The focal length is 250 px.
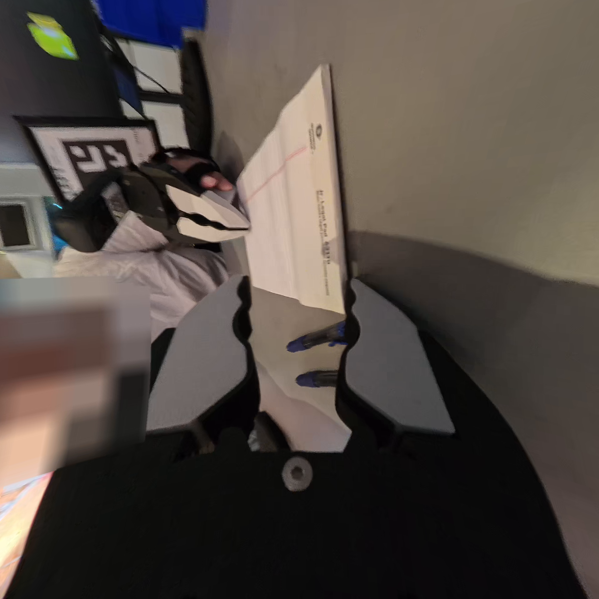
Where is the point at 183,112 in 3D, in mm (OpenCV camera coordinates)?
(-204, -329, 443)

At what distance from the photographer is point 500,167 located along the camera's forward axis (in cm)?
7.2

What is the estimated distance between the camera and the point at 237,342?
0.08 metres

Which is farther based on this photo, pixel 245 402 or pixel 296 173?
pixel 296 173

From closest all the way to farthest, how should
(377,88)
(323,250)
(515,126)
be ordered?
(515,126) → (377,88) → (323,250)

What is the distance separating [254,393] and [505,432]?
0.07 metres

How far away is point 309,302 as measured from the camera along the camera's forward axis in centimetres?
19.5

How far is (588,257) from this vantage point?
0.198ft

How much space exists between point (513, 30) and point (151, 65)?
3.66 metres

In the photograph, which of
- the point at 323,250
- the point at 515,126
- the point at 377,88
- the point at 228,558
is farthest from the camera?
the point at 323,250

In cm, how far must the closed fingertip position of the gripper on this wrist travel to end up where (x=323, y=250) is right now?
3.1

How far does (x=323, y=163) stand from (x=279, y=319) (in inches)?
6.73

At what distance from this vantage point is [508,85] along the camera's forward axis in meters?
0.07

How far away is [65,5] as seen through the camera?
44.17 inches

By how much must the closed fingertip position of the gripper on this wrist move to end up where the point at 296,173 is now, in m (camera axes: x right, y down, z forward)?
(-0.002, -0.076, 0.029)

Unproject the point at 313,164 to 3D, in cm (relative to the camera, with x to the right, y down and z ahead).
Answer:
(0.8, -8.0, 15.0)

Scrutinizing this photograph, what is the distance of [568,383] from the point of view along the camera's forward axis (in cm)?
6.9

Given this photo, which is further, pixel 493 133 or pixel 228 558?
pixel 493 133

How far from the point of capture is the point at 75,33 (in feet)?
4.03

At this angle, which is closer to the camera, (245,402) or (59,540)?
(59,540)

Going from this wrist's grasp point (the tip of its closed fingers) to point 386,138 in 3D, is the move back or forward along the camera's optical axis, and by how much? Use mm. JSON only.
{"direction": "back", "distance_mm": 39}

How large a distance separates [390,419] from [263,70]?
9.45 inches

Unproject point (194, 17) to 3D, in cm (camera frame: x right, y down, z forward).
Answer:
(-11.4, -30.9, 27.5)

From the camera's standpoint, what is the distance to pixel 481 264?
82mm

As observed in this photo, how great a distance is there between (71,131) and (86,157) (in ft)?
0.20

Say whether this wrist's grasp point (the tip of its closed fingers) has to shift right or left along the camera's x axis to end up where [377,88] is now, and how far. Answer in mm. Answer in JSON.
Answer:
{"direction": "right", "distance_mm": 32}

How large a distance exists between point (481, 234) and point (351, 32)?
0.341ft
